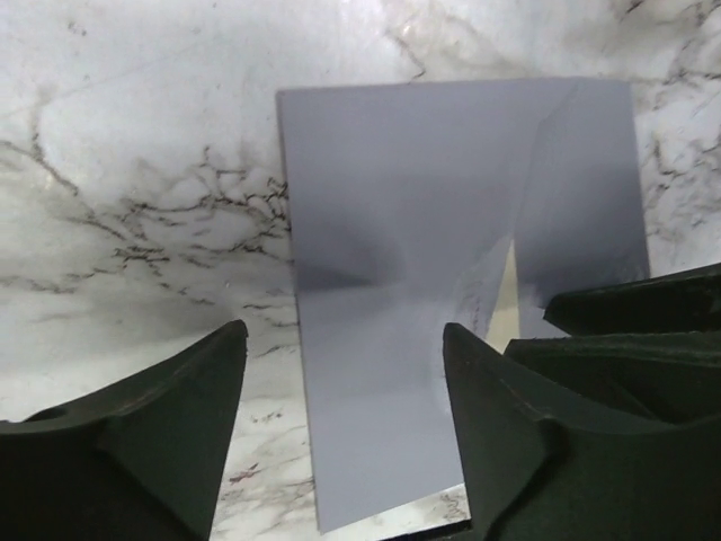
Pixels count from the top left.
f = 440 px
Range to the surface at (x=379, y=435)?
8.4 inches

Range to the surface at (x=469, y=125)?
6.0 inches

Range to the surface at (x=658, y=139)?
7.4 inches

